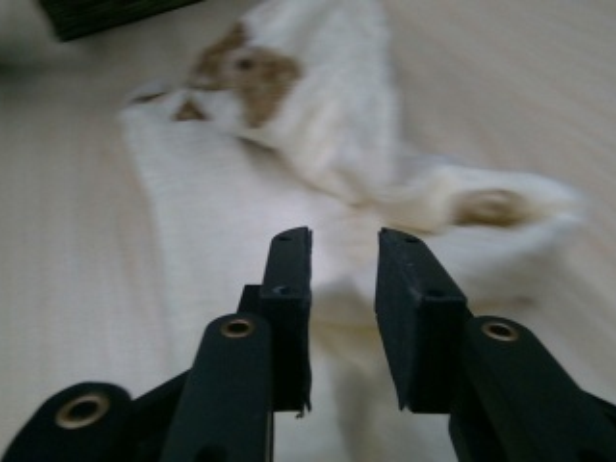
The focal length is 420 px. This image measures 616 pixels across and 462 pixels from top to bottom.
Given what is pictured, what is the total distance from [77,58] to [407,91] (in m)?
0.23

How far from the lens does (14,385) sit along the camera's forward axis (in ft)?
0.50

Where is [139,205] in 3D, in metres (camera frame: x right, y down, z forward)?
(-0.081, -0.012, 0.200)

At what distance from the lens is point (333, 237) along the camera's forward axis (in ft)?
0.58

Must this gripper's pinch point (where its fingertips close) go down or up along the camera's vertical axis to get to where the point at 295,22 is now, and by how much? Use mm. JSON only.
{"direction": "up", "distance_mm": 100}

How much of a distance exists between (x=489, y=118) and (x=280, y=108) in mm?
110

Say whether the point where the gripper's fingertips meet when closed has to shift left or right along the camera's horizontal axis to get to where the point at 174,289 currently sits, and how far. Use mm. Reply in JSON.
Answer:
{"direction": "left", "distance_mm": 62}

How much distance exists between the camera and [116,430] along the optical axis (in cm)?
5.2

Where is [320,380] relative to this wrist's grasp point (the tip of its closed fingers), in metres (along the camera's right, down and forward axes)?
(-0.003, 0.045, 0.032)

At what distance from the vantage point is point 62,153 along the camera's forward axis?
9.02 inches

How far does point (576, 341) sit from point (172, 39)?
0.30 m

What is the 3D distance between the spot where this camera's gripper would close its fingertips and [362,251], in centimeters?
5.6

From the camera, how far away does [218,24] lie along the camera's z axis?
0.30 meters

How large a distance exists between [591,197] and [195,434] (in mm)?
194

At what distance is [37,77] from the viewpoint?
281 mm

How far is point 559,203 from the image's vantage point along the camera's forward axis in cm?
11.9

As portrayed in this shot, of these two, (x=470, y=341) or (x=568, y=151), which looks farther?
(x=568, y=151)

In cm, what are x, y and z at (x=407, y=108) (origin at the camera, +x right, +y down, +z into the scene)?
(5.3, -6.6, 22.5)

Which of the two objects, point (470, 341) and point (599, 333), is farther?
point (599, 333)

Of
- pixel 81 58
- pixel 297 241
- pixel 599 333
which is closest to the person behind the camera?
pixel 297 241

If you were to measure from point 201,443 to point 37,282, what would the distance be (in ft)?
0.55

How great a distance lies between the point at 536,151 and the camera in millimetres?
199

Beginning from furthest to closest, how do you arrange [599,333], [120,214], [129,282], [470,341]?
[120,214]
[129,282]
[599,333]
[470,341]

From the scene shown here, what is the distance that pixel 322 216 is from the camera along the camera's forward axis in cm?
18.6

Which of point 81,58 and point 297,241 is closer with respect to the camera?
point 297,241

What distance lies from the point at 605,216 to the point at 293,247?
154 millimetres

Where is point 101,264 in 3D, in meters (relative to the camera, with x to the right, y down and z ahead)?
(-0.090, 0.015, 0.181)
